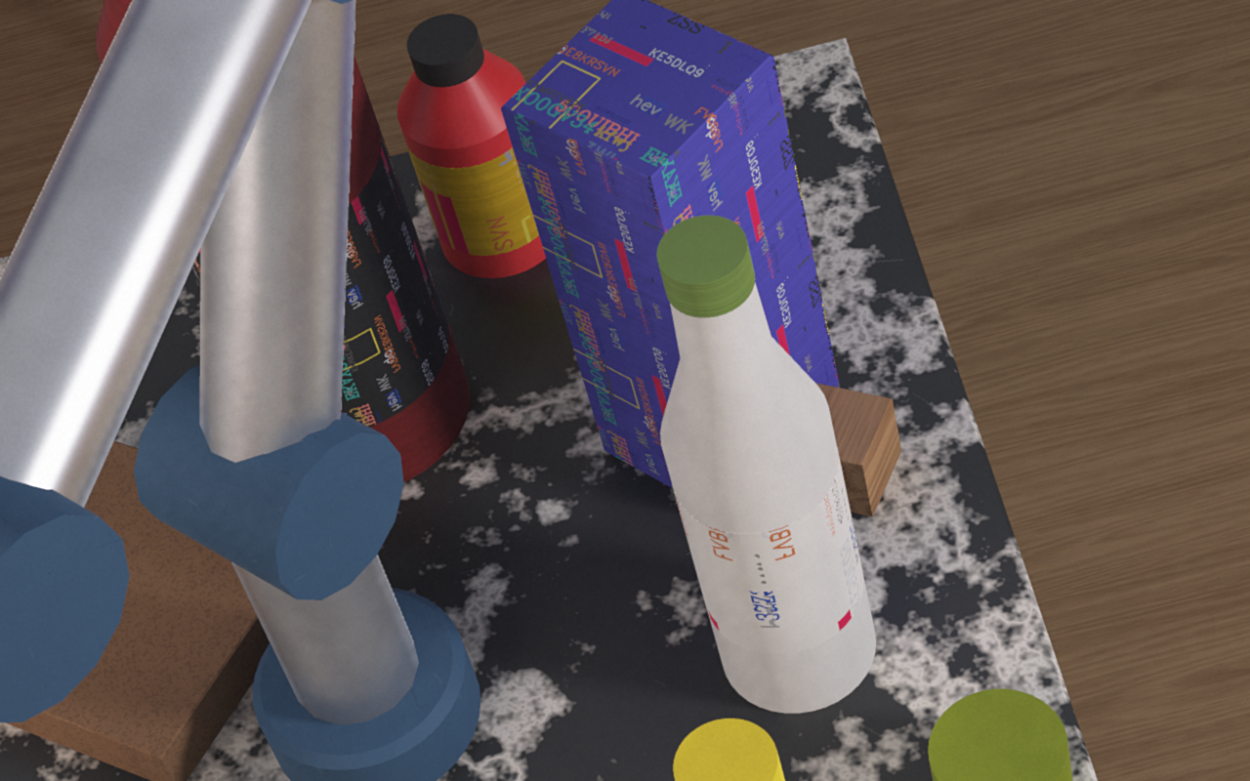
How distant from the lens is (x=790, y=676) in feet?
3.606

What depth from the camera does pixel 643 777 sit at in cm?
111.3

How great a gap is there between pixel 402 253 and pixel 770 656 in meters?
0.218

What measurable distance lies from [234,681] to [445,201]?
0.757 ft

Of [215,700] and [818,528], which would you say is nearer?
[818,528]

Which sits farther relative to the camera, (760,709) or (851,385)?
(851,385)

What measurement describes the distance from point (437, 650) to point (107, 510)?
0.173 meters

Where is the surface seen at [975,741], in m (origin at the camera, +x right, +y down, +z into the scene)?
(0.126, 0.126, 1.060)

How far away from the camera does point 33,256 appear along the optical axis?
0.840 m

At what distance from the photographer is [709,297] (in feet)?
3.144

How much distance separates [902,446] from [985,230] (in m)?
0.944

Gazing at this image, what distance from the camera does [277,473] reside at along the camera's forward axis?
994mm

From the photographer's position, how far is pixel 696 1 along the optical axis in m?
2.320

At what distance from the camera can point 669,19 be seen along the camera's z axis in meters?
1.076

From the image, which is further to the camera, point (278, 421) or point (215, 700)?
point (215, 700)

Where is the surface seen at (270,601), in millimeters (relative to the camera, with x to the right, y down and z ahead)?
(-126, 75, 1053)

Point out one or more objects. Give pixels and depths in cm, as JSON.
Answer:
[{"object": "bottle", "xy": [467, 149], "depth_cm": 122.8}]

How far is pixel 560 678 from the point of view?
3.768ft
